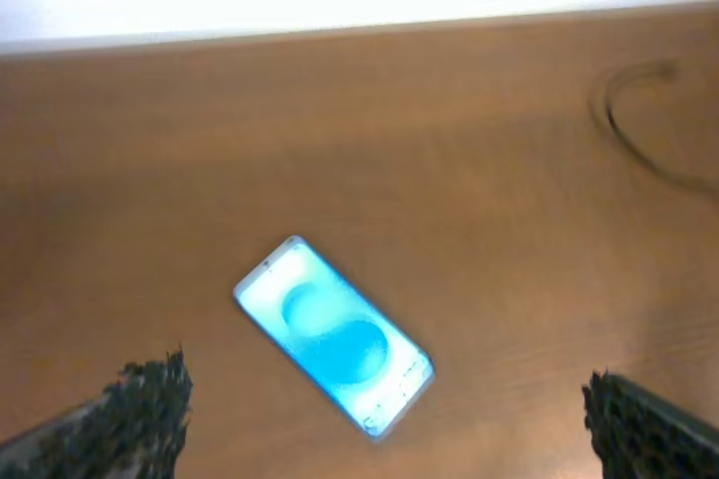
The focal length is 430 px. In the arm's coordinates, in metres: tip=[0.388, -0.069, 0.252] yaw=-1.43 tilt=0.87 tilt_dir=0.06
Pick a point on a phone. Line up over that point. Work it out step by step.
Phone: pixel (340, 339)
Going straight down, the gripper lands at: (361, 419)
Offset right in the image ~ -0.020 m
Offset up in the image ~ 0.060 m
Image right, in the arm's axes = (cos(yaw), sin(yaw)) = (cos(-1.43), sin(-1.43)) = (0.140, -0.990)
Image up, in the arm's axes = (-sin(yaw), cos(yaw)) = (0.990, 0.140)
Move = offset right * image right + offset up * image up = -0.020 * (0.140, -0.990) + 0.060 * (0.990, 0.140) = (0.057, 0.028) m
Target = tip + move = (0.388, -0.069) + (0.057, 0.028) = (0.445, -0.041) m
Length of the move = sqrt(0.057**2 + 0.028**2) = 0.064 m
Lined up already (within 0.02 m)? 0.064 >= 0.02, so no
